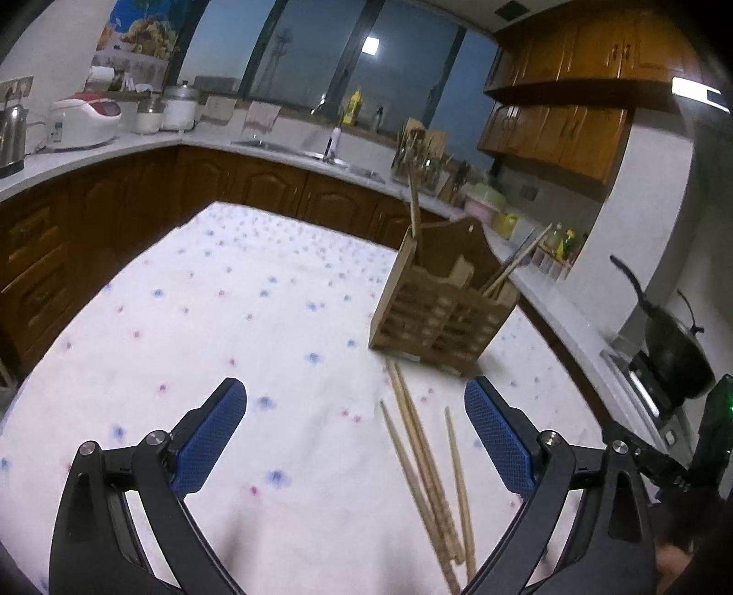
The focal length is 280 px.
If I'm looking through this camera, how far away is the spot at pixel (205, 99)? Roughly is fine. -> About 135 cm from the camera.
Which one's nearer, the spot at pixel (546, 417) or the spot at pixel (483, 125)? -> Closer: the spot at pixel (546, 417)
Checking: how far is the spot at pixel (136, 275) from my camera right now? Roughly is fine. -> 28 cm or so.
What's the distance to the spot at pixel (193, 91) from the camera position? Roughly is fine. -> Maybe 113 cm.
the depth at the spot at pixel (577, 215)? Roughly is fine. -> The spot at pixel (577, 215) sits about 104 cm away.
